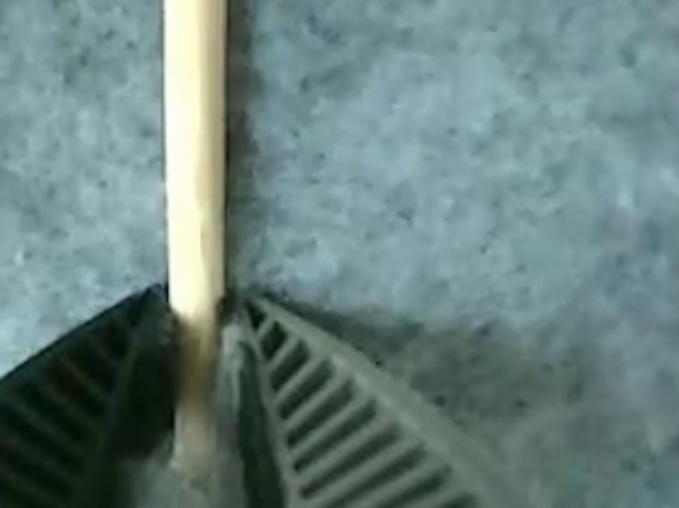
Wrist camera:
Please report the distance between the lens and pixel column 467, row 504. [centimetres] 10 cm
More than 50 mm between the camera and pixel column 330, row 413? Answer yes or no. yes
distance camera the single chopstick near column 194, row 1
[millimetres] 98 mm
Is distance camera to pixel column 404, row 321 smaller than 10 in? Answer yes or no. yes
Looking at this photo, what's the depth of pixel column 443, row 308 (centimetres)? 12 cm
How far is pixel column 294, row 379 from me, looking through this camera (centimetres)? 11 cm
